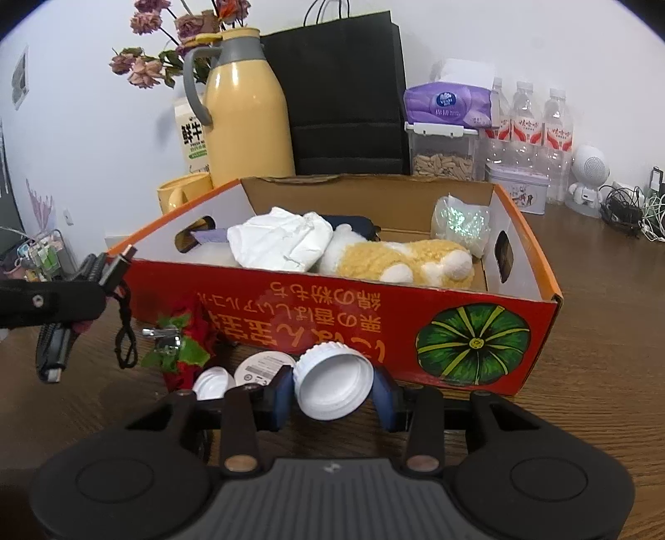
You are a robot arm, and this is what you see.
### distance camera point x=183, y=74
Around 12.0in.

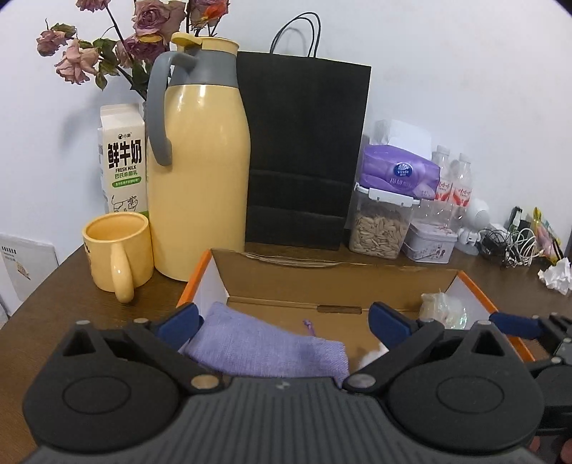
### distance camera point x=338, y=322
Around 11.9in.

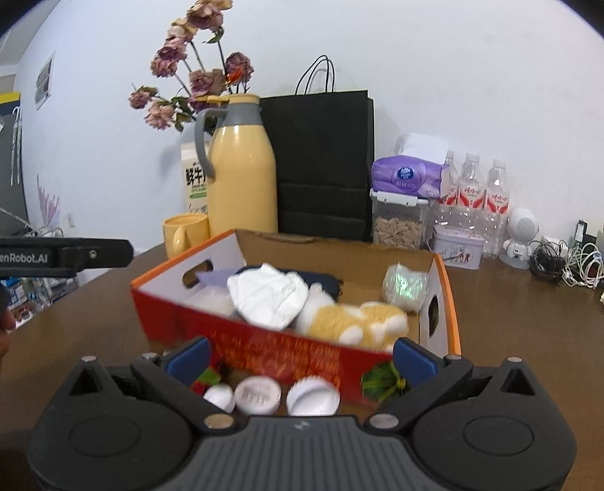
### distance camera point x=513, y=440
Around 1.5in.

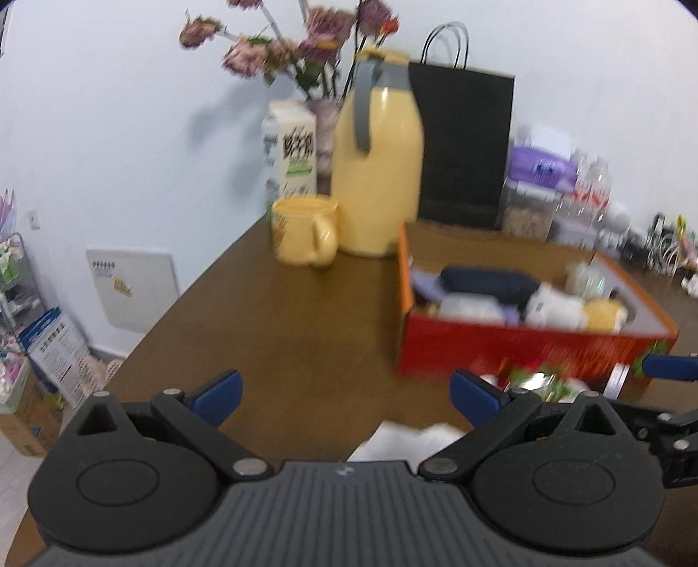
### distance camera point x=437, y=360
Around 10.2in.

